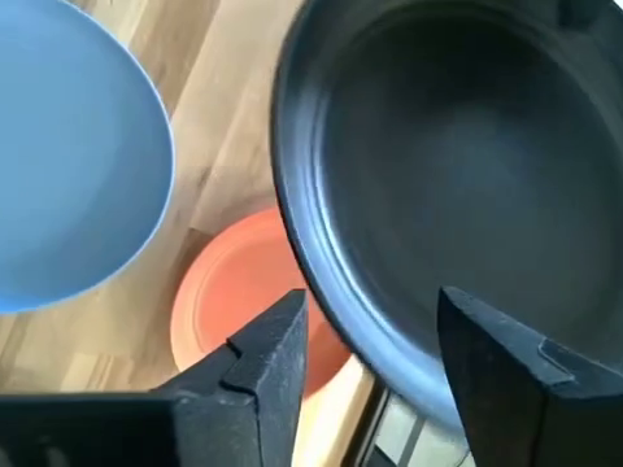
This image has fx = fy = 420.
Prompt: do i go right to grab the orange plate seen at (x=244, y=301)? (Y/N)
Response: N.

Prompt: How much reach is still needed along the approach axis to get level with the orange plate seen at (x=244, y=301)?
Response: 24.0 cm.

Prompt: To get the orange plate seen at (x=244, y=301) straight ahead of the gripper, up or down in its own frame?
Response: Down.

